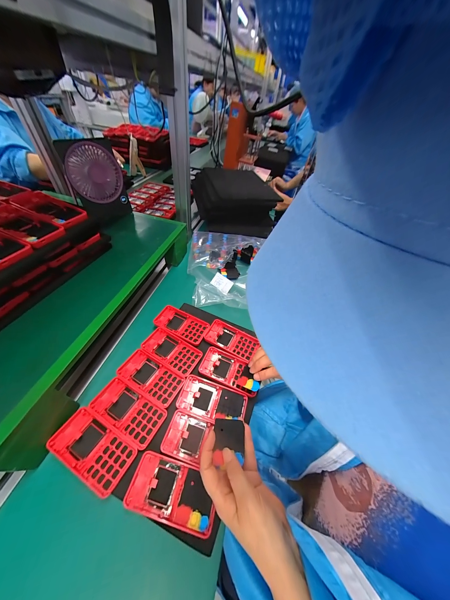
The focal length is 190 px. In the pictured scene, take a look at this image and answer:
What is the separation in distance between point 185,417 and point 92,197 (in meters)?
0.611

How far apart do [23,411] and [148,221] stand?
53.3 cm

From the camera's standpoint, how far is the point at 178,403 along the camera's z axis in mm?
343

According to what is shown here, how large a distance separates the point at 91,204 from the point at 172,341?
448 mm

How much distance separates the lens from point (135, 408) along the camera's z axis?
334mm

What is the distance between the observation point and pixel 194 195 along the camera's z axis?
3.391 feet

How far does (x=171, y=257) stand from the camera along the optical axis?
1.965ft

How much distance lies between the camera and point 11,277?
1.047 feet

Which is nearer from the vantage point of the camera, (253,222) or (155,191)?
(253,222)

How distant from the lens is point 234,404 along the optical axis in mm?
351

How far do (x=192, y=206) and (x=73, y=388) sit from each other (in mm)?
940

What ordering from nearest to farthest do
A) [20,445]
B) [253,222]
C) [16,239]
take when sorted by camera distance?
[20,445], [16,239], [253,222]

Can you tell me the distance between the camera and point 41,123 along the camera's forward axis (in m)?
0.572

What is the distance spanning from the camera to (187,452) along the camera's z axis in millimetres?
303

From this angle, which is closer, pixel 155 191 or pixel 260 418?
pixel 260 418

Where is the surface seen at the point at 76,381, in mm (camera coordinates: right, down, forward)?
(-278, 152, 357)

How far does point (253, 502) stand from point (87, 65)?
0.912 metres

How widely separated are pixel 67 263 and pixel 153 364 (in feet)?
0.894

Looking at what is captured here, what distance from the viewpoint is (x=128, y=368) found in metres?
0.378

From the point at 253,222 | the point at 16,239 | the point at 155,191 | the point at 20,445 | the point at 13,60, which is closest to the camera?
the point at 20,445

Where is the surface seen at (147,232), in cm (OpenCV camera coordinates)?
(-22.9, -19.8, 56.5)

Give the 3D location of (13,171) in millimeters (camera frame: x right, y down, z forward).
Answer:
(-847, -516, 765)

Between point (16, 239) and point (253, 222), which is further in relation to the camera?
point (253, 222)
